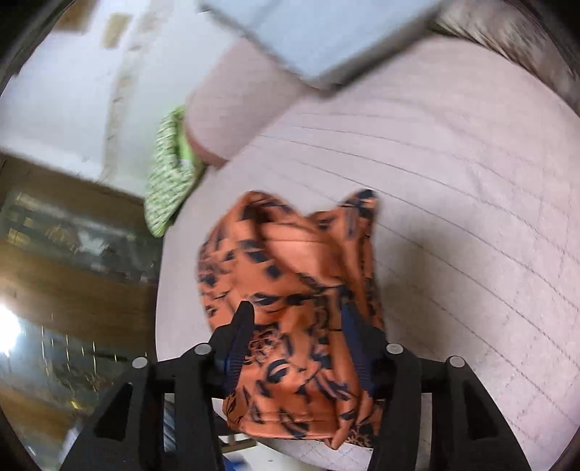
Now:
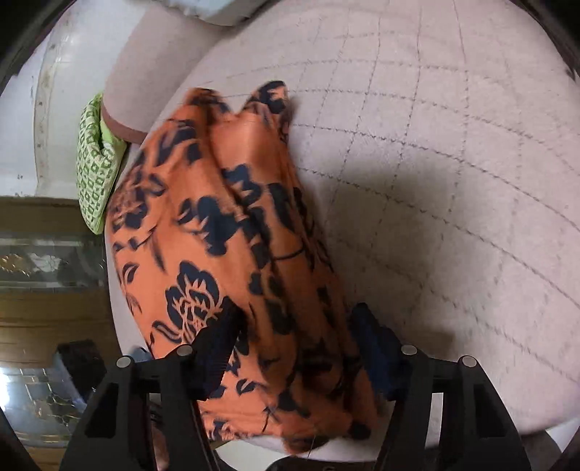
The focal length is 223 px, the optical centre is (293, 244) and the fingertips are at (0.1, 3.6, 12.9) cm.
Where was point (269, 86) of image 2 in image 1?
[362, 195]
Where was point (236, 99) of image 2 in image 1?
[322, 173]
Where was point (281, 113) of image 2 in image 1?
[368, 218]
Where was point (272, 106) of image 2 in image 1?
[362, 211]
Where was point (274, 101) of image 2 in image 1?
[365, 208]
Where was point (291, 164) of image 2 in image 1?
[371, 257]
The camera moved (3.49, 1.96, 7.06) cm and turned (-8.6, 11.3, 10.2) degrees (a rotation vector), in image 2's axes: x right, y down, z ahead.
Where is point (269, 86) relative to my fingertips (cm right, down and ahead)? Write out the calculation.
In image 1: (362, 195)
Lens distortion: too large to triangulate
Depth: about 12.8 cm
Right of the camera: about -1.7 cm
Down from the camera: about -11.2 cm
Offset = (right, down, depth) - fingertips = (-1.7, -11.2, 12.8) - (0.1, 3.6, 12.9) = (-1.8, -14.8, -0.1) cm
Between the fingers? no
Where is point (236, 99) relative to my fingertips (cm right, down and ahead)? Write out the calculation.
In image 1: (322, 173)
Lens distortion: too large to triangulate
Depth: about 18.4 cm
Right of the camera: about -5.8 cm
Down from the camera: about -14.6 cm
Offset = (right, down, depth) - fingertips = (-5.8, -14.6, 18.4) - (0.1, 3.6, 12.9) = (-5.9, -18.2, 5.5) cm
Between the fingers? no
